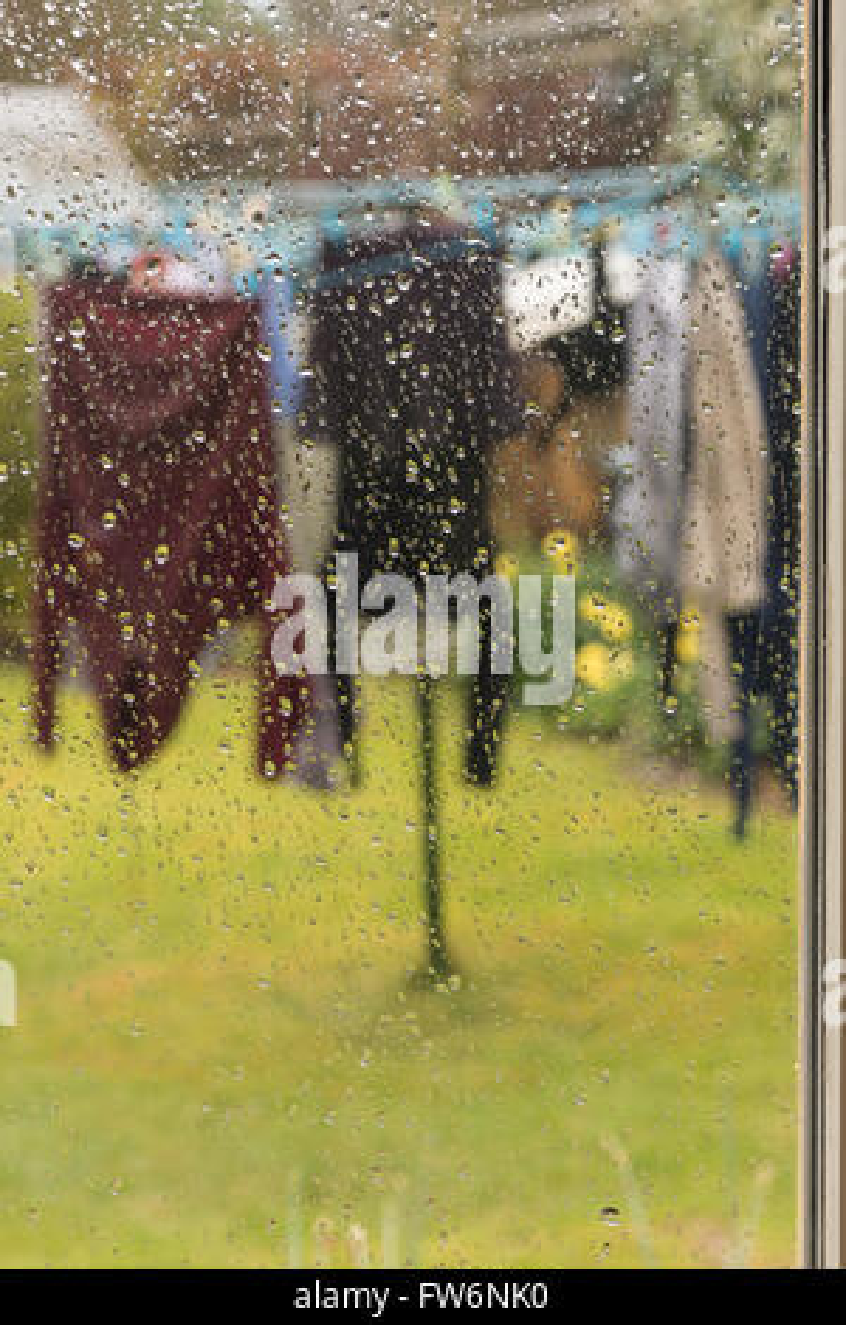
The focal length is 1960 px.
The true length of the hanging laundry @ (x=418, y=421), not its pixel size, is 0.89 m.
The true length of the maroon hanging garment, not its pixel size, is 0.72 m.
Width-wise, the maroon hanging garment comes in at 0.38 m.
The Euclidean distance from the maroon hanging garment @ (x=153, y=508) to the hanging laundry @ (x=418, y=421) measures 0.45 m.
